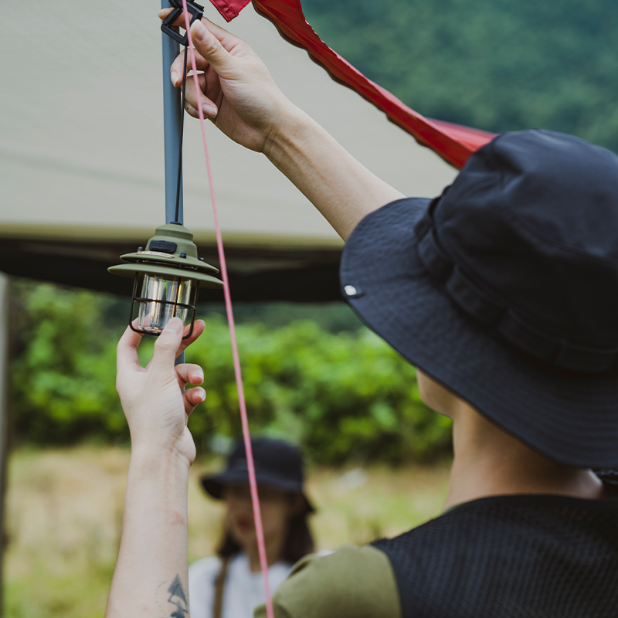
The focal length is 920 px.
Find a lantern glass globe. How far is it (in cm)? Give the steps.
Position in the image: (163, 301)
Opposite edges: (138, 328), (185, 278)
Size in the image = √((185 - 138)² + (328 - 278)²) = 69 px
Actual size ≈ 7.6 cm
Distance = focal length × actual size / size in the image = 920 × 7.6 / 69 = 101.3 cm
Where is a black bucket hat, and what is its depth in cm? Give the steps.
Position in the image: (266, 466)
Opposite edges: (202, 477), (303, 466)
Size in the image = √((303 - 202)² + (477 - 466)²) = 102 px
Actual size ≈ 26.2 cm
Distance = focal length × actual size / size in the image = 920 × 26.2 / 102 = 236.3 cm
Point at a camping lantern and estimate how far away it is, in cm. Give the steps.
Position in the image: (166, 279)
Opposite edges: (151, 333), (181, 226)
Size in the image = √((181 - 151)² + (333 - 226)²) = 111 px
Actual size ≈ 12.3 cm
Distance = focal length × actual size / size in the image = 920 × 12.3 / 111 = 101.9 cm
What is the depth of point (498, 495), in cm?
89.4
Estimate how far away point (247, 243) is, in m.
2.427
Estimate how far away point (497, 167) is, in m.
0.895
